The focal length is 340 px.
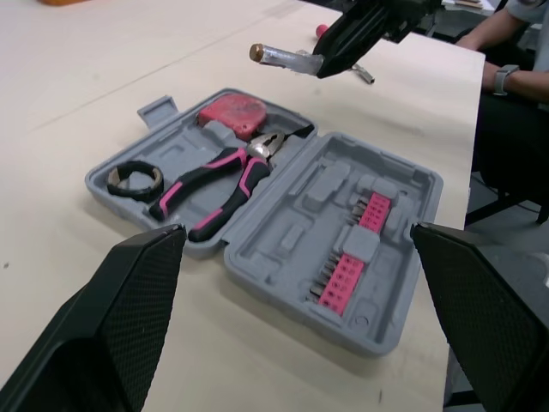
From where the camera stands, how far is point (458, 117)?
0.45 m

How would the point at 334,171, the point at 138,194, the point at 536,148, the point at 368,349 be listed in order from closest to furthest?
the point at 368,349 → the point at 138,194 → the point at 334,171 → the point at 536,148

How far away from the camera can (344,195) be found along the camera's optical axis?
0.29 meters

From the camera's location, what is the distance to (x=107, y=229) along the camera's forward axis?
0.814 ft

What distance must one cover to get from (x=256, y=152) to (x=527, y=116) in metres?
0.85

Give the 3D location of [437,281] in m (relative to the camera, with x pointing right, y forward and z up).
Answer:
(0.043, 0.089, -0.019)

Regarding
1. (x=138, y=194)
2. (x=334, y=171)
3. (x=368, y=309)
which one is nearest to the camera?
(x=368, y=309)

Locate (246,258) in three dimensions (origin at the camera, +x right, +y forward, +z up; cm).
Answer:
(-1.9, 23.0, -3.3)

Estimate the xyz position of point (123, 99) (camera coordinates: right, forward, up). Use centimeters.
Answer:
(-17.0, 37.6, 12.5)

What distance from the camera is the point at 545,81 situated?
81.9 centimetres

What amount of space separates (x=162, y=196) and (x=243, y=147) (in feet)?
0.33

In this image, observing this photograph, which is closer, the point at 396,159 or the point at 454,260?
the point at 454,260

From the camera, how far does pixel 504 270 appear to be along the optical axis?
6.5cm

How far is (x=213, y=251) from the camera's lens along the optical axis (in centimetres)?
23.6

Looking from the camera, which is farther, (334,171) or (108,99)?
(108,99)

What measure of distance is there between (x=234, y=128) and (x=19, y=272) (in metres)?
0.21

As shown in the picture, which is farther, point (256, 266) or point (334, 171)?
point (334, 171)

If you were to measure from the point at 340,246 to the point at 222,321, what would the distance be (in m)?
0.10

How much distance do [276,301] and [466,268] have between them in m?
0.15

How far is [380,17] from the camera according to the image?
0.914ft

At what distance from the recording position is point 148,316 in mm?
75

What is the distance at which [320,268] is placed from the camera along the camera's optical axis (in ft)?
0.77

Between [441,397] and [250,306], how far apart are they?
0.12 meters
